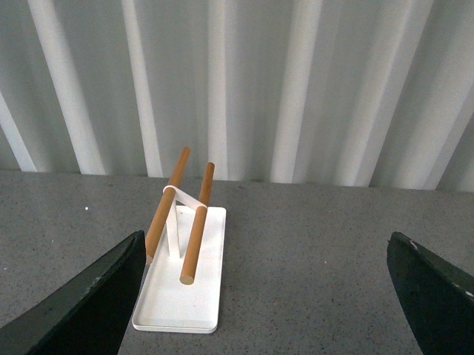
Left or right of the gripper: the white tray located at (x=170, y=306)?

To center on the white tray, the arm must translate left.

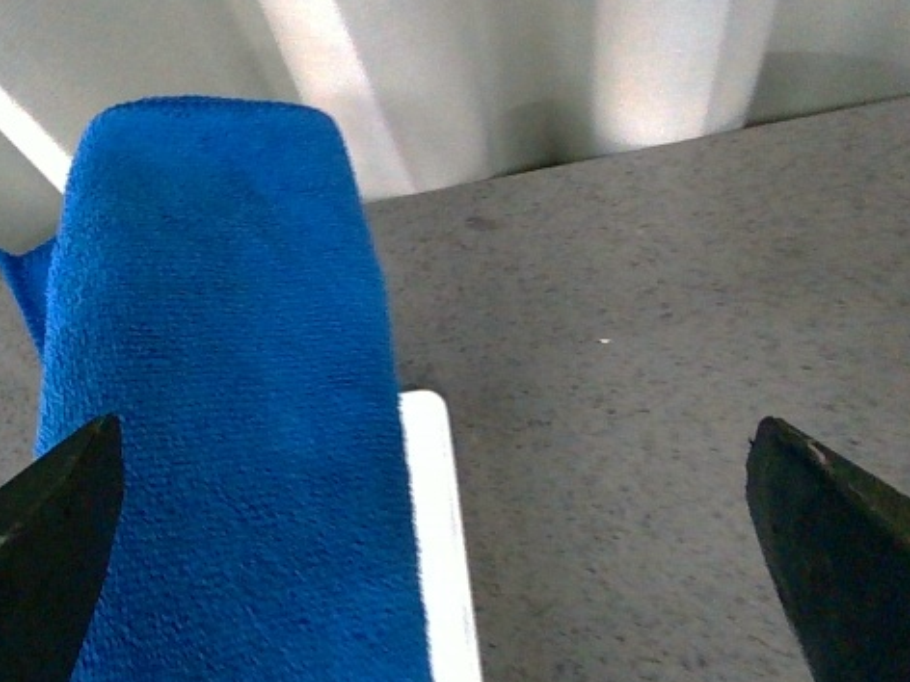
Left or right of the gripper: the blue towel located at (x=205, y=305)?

To center on the blue towel located at (x=205, y=305), the arm must translate left.

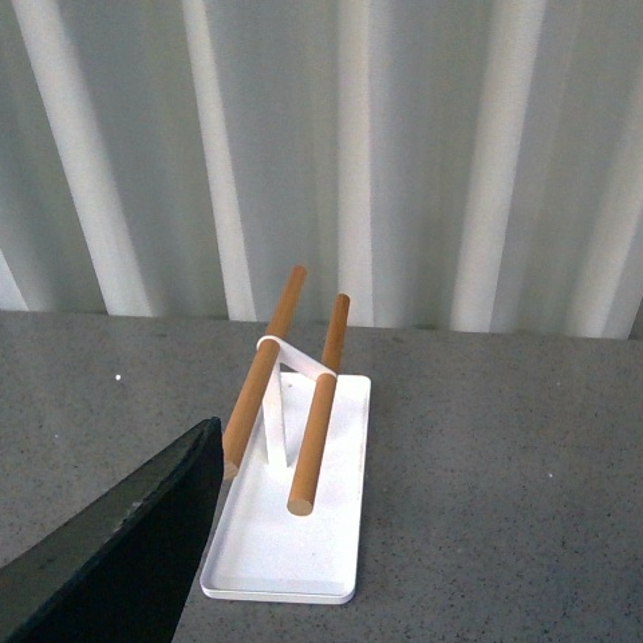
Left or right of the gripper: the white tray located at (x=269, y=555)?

To center on the white tray, the arm must translate left.

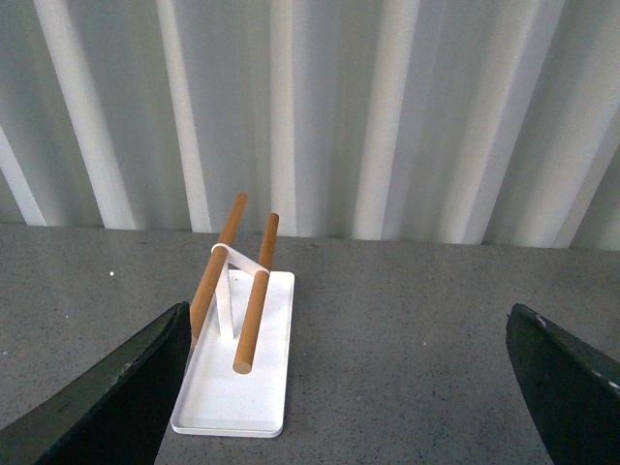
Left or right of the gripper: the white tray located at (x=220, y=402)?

To center on the white tray, the arm must translate left.

